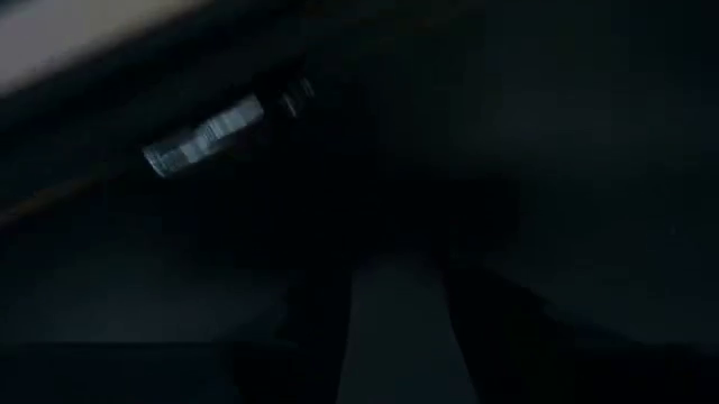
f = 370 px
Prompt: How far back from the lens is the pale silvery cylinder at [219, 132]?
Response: I'd estimate 8.9 cm.

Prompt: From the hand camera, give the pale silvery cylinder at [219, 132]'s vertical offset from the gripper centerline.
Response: Moving 4.2 cm up aligns it.

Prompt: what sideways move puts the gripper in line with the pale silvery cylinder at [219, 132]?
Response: It's 4.5 cm to the left.

